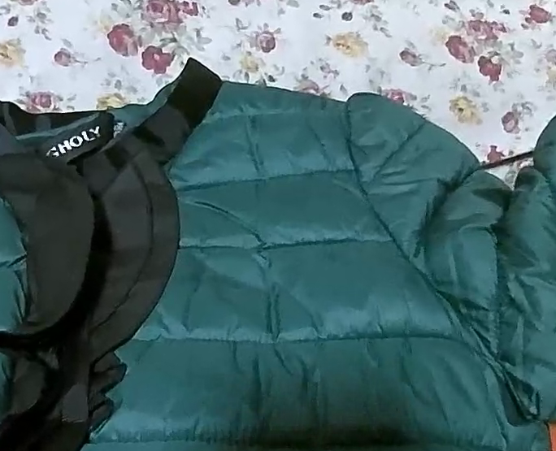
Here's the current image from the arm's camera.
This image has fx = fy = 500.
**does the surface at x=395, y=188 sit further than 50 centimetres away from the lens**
No.

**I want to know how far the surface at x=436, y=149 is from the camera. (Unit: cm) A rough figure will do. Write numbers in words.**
Twenty-nine centimetres.

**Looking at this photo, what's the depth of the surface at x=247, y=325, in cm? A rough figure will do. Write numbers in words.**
Twenty-two centimetres.

